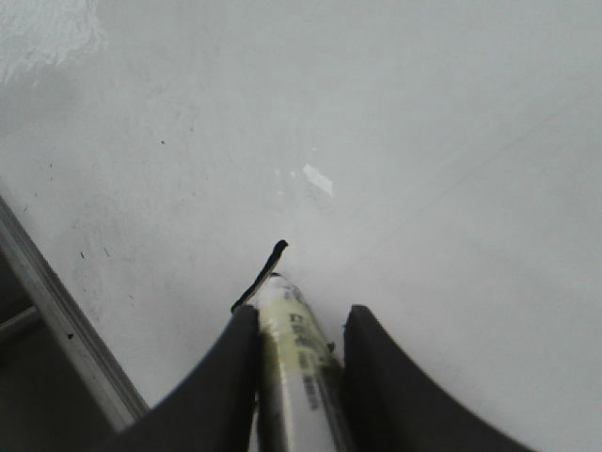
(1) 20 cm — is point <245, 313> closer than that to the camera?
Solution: Yes.
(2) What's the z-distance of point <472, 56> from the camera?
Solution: Approx. 14.8 cm.
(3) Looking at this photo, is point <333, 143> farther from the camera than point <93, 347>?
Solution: No.
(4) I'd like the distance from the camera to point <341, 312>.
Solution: Approx. 16.5 cm.
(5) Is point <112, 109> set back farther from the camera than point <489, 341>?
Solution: Yes.
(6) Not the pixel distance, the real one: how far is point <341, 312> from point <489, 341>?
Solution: Approx. 5.0 cm.
